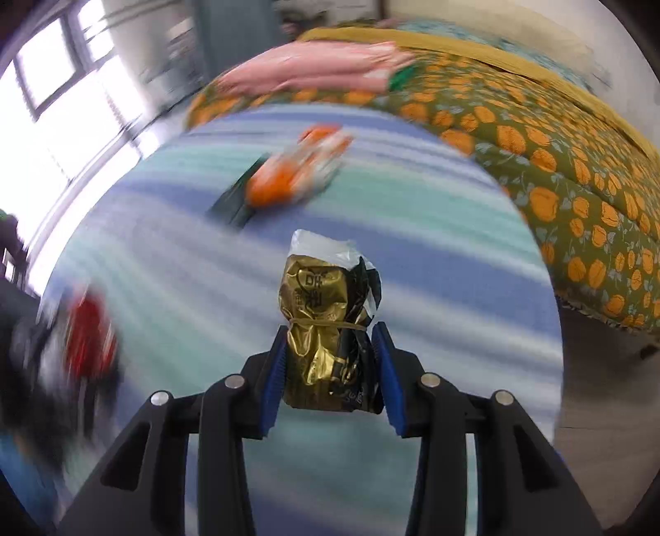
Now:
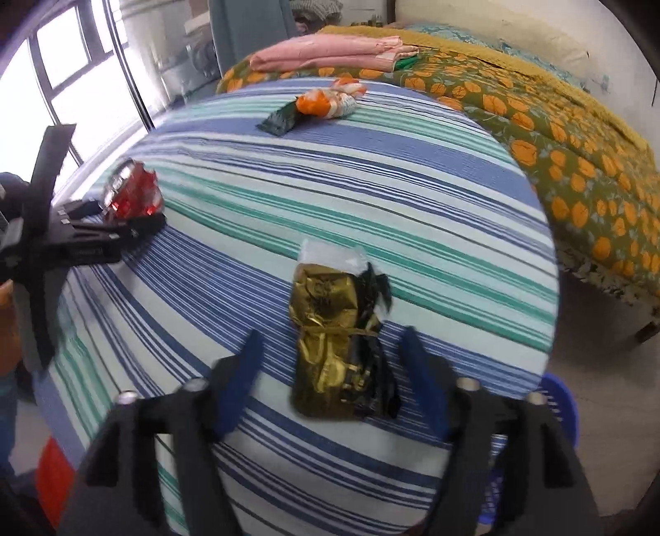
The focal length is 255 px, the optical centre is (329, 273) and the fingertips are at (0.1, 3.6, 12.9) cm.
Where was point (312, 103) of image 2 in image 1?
[269, 191]
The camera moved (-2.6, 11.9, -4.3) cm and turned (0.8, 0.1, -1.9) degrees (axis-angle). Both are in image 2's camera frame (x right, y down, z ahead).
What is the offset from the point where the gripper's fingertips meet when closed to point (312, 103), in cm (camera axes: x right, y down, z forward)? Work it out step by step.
In image 1: (269, 191)
Lens distortion: too large to triangulate
Estimated depth ≈ 23.5 cm
Right of the camera ≈ -1.8 cm
Down from the camera ≈ -18.7 cm
From the fingertips = (right, down, depth) − fingertips = (-1.8, -18.7, 23.5) − (0.1, 3.6, 12.9) = (-1.9, -22.3, 10.6) cm
Between the fingers? no
